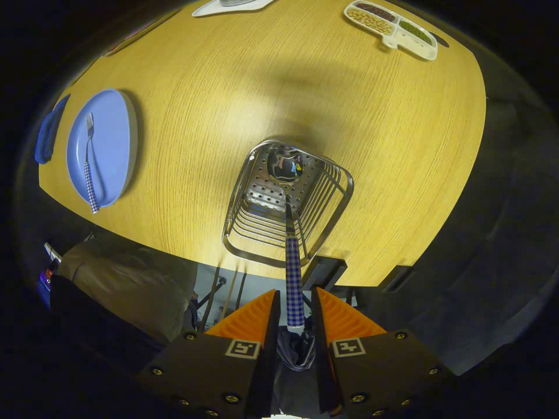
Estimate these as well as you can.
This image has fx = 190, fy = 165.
Question: Going by depth from the camera, is the spot at pixel <146, 187> the nearer one relative to the spot at pixel <334, 316>? (Y/N)
Answer: N.

Question: Okay, the spot at pixel <328, 216> versus the spot at pixel <268, 335>: which one's closer to the camera?
Answer: spot at pixel <268, 335>

Question: Would you say the spot at pixel <380, 142> or the spot at pixel <265, 298> is farther from the camera?
Answer: spot at pixel <380, 142>

Question: How far does the camera sit from the spot at pixel <399, 220> in inches? Just the number.
Answer: 10.2

